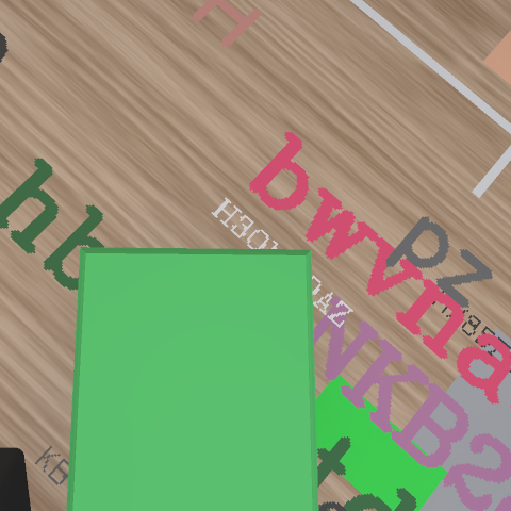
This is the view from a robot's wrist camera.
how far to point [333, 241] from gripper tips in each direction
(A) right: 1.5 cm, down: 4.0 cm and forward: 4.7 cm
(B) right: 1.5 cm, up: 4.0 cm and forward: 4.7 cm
(B)
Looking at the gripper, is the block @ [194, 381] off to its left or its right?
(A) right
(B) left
(B)
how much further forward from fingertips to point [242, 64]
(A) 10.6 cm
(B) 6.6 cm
(B)
